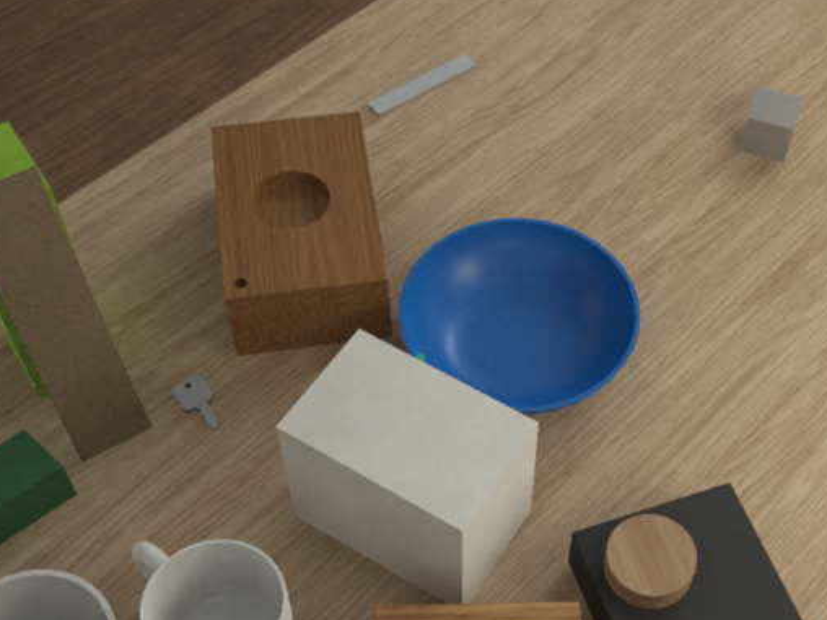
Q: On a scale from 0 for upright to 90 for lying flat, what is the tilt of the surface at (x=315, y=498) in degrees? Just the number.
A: 0
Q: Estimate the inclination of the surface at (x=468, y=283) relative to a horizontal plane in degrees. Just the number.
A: 39
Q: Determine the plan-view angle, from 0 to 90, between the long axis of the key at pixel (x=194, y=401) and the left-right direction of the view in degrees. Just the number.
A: 58
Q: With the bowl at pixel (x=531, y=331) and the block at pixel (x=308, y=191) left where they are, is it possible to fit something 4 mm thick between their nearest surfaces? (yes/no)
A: yes
